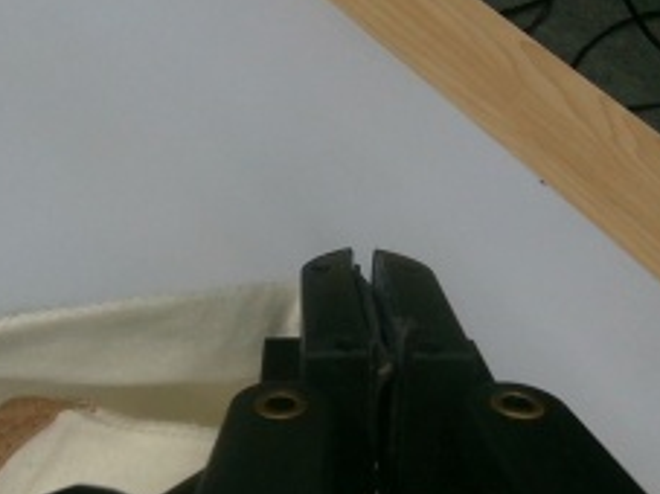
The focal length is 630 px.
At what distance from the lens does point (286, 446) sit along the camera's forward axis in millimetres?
64

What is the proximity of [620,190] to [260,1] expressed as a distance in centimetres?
20.9

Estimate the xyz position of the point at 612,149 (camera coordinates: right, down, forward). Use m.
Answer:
(0.146, -0.050, 0.337)

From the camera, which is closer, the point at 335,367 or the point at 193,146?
the point at 335,367

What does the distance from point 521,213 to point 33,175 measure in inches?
8.24

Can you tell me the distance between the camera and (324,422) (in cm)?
6.8

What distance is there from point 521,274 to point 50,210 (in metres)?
0.194

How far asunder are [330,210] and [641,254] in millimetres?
151

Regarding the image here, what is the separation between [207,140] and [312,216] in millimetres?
61

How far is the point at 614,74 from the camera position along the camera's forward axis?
1.348 meters

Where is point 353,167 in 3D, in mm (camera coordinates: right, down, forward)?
(10, -35, 282)

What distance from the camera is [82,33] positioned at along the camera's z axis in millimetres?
313

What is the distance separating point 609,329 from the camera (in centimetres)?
25.1

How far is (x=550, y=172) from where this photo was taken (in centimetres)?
32.5

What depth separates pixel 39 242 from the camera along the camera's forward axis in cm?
24.4

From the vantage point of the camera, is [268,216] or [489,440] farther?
[268,216]

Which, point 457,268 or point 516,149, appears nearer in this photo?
point 457,268

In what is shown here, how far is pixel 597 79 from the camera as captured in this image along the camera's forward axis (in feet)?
4.372

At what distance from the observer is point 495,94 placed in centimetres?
35.1

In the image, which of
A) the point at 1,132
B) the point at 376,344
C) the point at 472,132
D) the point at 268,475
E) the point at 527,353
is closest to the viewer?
the point at 268,475

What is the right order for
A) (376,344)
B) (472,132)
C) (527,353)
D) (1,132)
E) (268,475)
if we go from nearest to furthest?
1. (268,475)
2. (376,344)
3. (527,353)
4. (1,132)
5. (472,132)

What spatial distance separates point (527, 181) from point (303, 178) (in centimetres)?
10.1

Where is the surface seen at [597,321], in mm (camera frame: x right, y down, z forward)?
(105, 29, 253)
